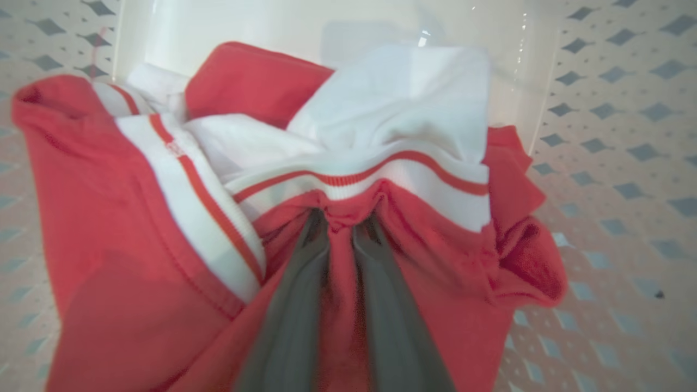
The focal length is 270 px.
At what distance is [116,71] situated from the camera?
120 mm

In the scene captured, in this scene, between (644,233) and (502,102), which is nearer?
(644,233)

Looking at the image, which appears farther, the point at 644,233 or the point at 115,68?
the point at 115,68

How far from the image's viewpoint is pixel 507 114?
127mm

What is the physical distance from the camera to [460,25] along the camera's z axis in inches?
4.87

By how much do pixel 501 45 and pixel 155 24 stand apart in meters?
0.164

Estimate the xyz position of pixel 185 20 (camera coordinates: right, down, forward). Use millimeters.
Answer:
(-79, -80, 124)

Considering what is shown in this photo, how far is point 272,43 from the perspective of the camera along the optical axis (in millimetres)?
128

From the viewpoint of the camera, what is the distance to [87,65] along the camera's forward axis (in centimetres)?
10.9

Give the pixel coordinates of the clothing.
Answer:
[136, 217]

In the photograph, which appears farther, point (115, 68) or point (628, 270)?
point (115, 68)

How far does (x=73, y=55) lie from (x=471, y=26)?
0.569ft

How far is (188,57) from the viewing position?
129mm

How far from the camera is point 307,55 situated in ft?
0.424

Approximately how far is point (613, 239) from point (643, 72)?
52 millimetres

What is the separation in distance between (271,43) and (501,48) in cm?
10.9

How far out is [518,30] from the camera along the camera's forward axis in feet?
0.386

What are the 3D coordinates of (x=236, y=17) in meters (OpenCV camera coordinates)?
(-0.053, -0.081, 0.124)
